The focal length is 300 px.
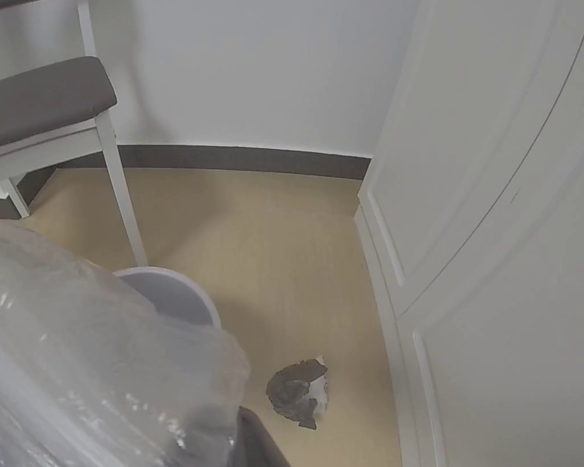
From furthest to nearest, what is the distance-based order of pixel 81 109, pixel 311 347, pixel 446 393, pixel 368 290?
pixel 368 290
pixel 311 347
pixel 446 393
pixel 81 109

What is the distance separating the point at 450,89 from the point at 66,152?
2.092 ft

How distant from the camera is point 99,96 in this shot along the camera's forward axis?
36.2 centimetres

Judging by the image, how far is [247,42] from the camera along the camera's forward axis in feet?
2.364

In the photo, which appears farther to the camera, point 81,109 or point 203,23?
point 203,23

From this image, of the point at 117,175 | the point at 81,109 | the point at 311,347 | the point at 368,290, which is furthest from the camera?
the point at 368,290

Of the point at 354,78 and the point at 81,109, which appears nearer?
the point at 81,109

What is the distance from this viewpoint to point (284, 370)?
47.0 centimetres

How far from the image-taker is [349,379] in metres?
0.587

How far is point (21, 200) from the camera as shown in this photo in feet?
2.150

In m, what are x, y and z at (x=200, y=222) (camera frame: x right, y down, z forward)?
(-0.257, -0.032, 0.814)

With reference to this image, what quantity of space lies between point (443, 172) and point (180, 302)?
485 millimetres

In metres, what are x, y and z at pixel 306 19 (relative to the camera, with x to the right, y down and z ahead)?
(0.063, -0.555, 0.696)

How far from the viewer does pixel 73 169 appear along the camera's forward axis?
89.6 cm

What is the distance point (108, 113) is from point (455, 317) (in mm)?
616

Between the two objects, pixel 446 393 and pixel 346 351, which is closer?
pixel 446 393

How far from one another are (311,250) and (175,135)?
1.853ft

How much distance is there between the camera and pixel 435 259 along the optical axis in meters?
0.506

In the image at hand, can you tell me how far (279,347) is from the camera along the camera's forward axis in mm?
605

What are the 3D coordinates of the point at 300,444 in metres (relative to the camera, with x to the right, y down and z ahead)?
(0.033, 0.385, 0.477)

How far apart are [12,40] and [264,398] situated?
1175 mm

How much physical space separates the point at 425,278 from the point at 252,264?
406mm

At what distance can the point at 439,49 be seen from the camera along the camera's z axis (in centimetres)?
48.4
